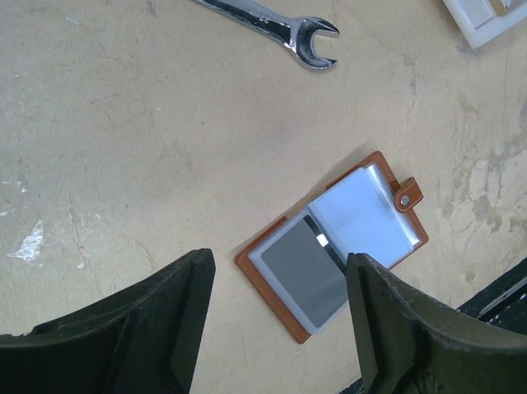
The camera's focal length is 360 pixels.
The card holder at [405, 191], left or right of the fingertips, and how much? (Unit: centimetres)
Roughly 10.2 cm right.
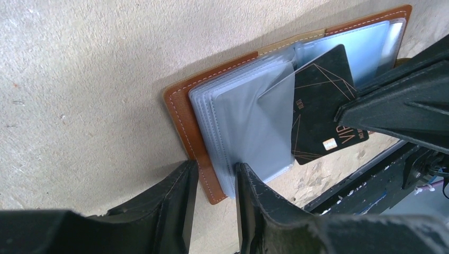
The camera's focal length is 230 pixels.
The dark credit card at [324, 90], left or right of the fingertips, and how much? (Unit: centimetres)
Roughly 6.7 cm right.
